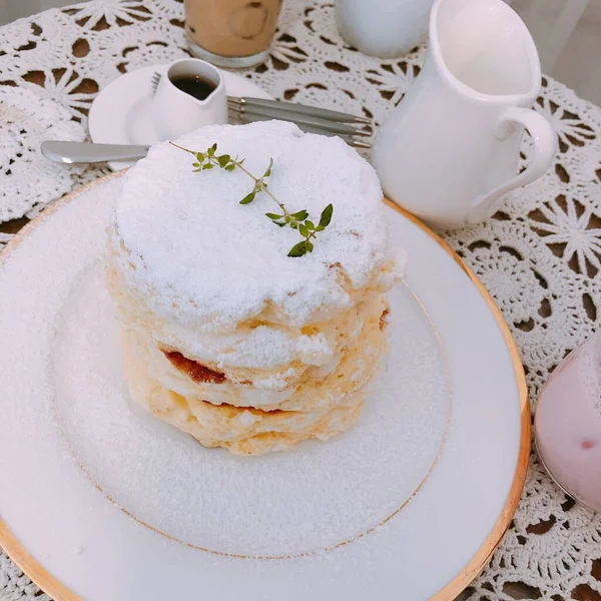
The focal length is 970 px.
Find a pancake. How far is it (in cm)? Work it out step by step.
Pixel: (247, 289)
Edge pixels: (241, 127), (259, 452)
Apparent size = √((259 − 241)² + (452 − 127)²) = 325 px
True size ≈ 14.2 cm
Depth = focal length × true size ÷ apparent size = 970 × 14.2 ÷ 325 = 42.4 cm
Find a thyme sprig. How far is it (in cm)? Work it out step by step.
Pixel: (262, 186)
Edge pixels: (170, 142), (317, 234)
Apparent size = √((317 − 170)² + (234 − 142)²) = 173 px
True size ≈ 7.4 cm
Depth = focal length × true size ÷ apparent size = 970 × 7.4 ÷ 173 = 41.5 cm
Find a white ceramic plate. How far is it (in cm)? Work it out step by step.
Pixel: (134, 108)
Edge pixels: (88, 124), (254, 84)
Apparent size = √((254 − 88)² + (124 − 84)²) = 171 px
True size ≈ 10.1 cm
Depth = focal length × true size ÷ apparent size = 970 × 10.1 ÷ 171 = 57.3 cm
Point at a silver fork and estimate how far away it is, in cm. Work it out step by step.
Pixel: (294, 115)
Edge pixels: (150, 83), (371, 133)
Apparent size = √((371 − 150)² + (133 − 83)²) = 227 px
True size ≈ 13.4 cm
Depth = focal length × true size ÷ apparent size = 970 × 13.4 ÷ 227 = 57.3 cm
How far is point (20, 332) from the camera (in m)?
0.463
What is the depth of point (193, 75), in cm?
55.2
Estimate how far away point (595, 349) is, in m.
0.462
